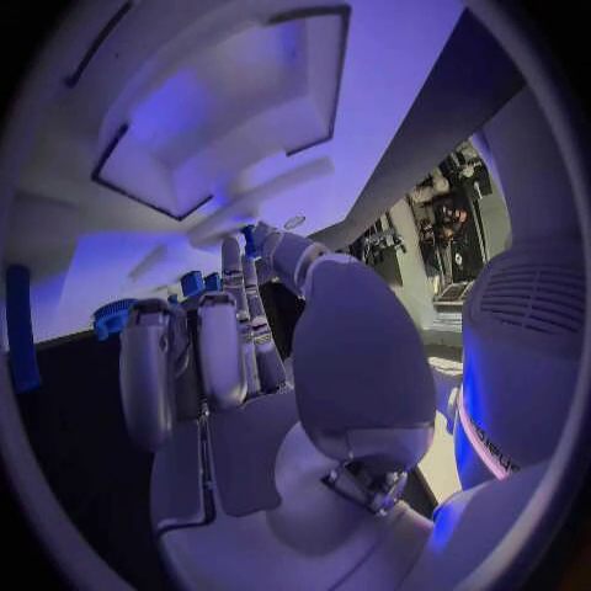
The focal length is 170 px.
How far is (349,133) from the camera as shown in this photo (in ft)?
0.240

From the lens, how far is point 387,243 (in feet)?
4.534

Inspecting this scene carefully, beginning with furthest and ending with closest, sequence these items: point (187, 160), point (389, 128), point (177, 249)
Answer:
point (177, 249), point (389, 128), point (187, 160)

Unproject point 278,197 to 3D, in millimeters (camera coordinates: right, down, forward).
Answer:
(-9, -54, 108)

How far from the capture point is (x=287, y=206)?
0.413ft

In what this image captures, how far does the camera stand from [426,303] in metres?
2.722

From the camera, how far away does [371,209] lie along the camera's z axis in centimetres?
27.0

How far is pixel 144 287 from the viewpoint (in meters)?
0.129

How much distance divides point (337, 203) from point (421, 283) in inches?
135.99

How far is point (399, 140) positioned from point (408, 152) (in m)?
0.034

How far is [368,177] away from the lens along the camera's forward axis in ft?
0.460

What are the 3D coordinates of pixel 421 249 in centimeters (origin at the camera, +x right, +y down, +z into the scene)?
(238.1, -67.7, 248.1)

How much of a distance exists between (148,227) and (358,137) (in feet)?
0.424

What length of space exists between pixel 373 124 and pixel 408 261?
314.6 cm

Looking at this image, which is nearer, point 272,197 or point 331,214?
point 272,197

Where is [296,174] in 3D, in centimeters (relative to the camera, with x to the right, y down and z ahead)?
(0.2, -5.9, 9.2)

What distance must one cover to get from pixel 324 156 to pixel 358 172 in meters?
0.054

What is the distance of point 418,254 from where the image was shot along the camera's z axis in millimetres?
2503

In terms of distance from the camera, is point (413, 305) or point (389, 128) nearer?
point (389, 128)

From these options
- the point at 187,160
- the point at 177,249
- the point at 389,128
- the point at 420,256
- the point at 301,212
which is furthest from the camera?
the point at 420,256

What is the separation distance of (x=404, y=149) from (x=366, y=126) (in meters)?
0.071

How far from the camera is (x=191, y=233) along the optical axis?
99mm

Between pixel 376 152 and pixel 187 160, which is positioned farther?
pixel 376 152
